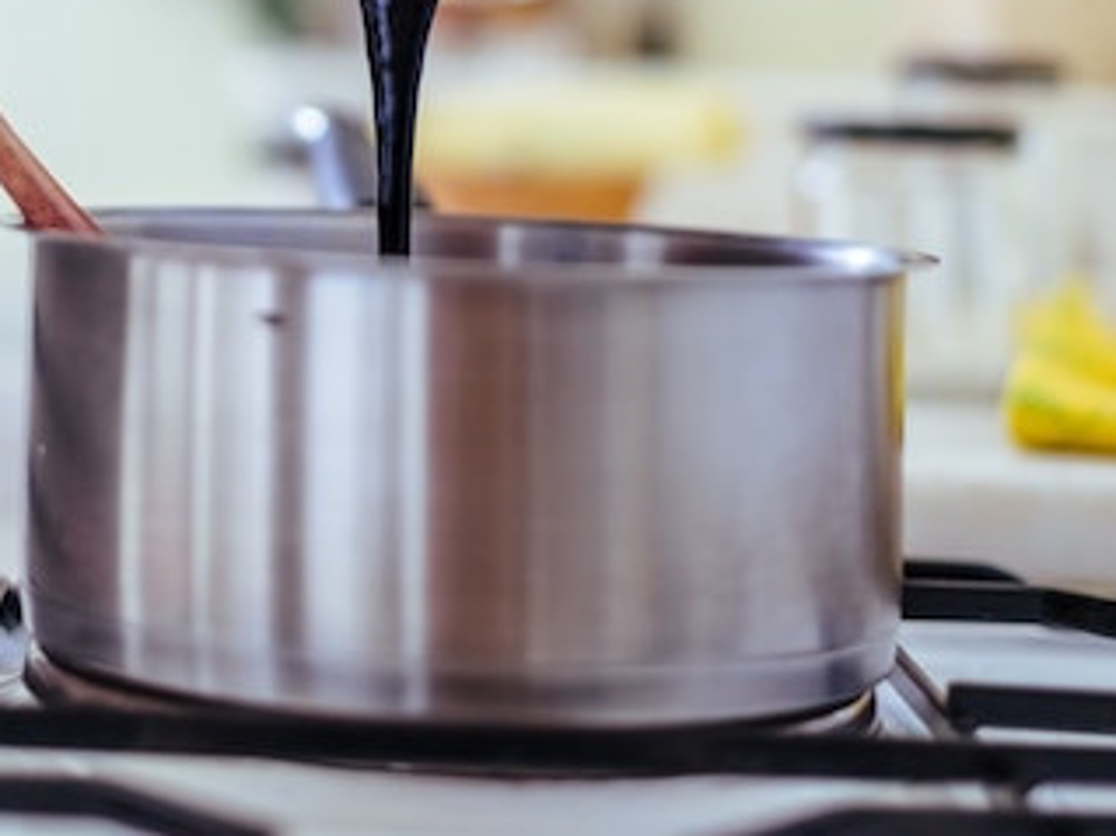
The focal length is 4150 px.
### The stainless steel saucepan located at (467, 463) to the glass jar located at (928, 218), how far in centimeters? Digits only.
85

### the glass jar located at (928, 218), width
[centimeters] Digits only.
9

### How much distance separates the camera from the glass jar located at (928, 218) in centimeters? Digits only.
175

